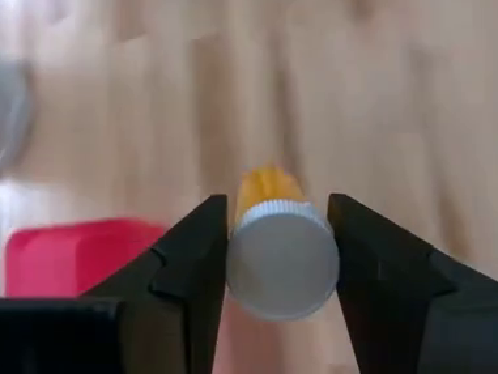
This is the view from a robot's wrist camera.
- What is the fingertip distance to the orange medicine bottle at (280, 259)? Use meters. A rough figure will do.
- Around 0.02 meters to the orange medicine bottle at (280, 259).
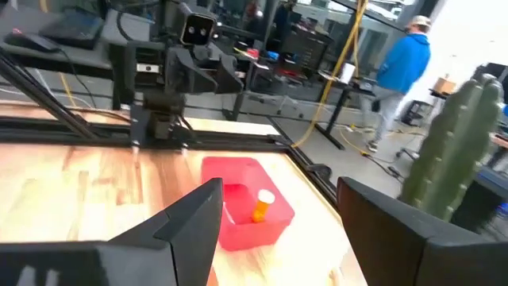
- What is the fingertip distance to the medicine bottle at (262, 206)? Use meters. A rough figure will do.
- Around 0.36 meters to the medicine bottle at (262, 206).
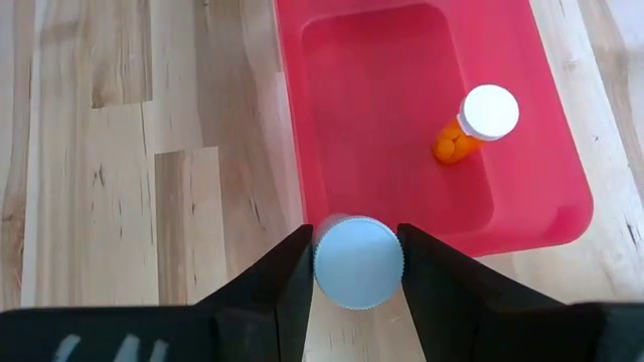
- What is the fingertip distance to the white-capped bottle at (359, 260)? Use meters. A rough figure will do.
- Around 0.02 meters to the white-capped bottle at (359, 260).
